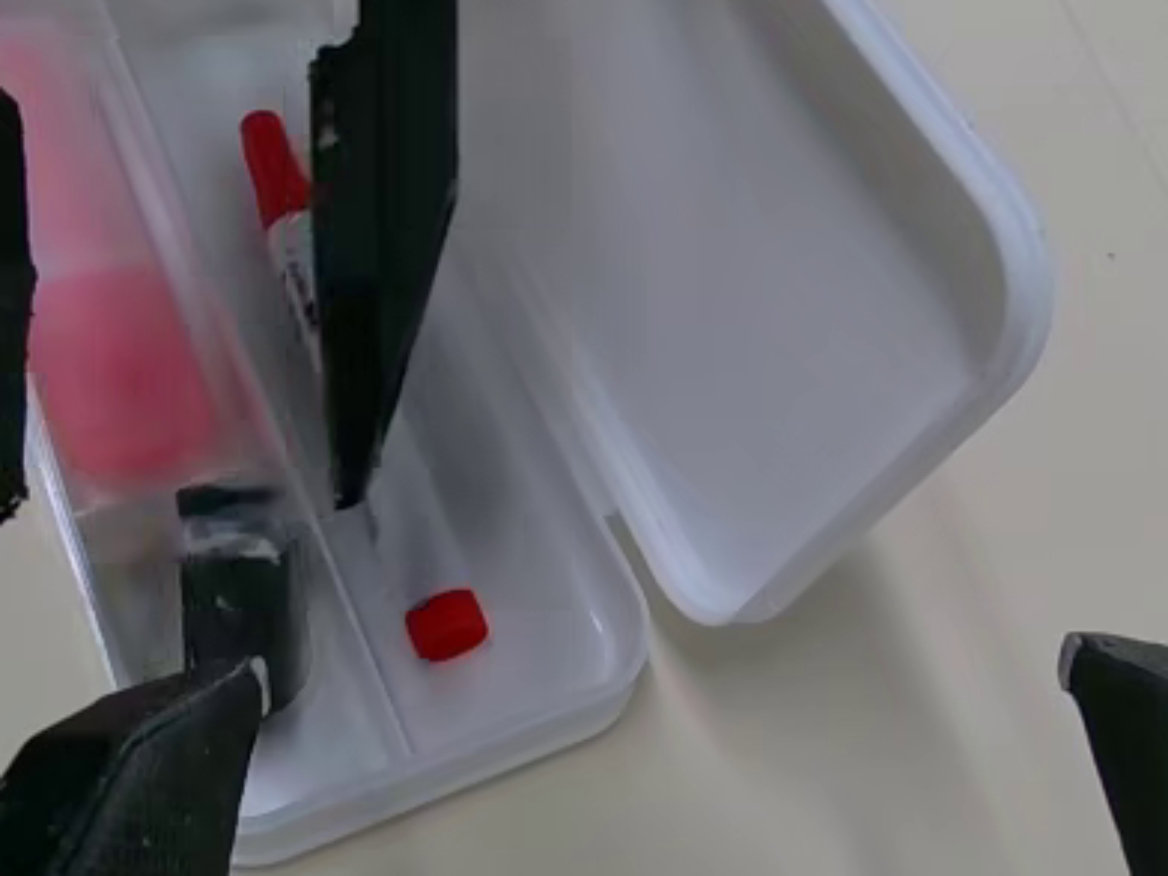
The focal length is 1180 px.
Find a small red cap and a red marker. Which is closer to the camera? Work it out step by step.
Small red cap: at (448, 630), depth ≈ 20.3 cm
Red marker: at (278, 207), depth ≈ 24.1 cm
Compare the depths: 20.3 < 24.1
Closer: small red cap
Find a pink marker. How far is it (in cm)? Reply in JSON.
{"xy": [111, 341], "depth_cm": 21.1}
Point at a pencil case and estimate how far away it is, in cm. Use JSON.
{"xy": [513, 442], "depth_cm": 22.6}
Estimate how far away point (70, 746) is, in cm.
7.7
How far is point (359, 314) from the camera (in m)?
0.14
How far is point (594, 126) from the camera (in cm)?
20.7
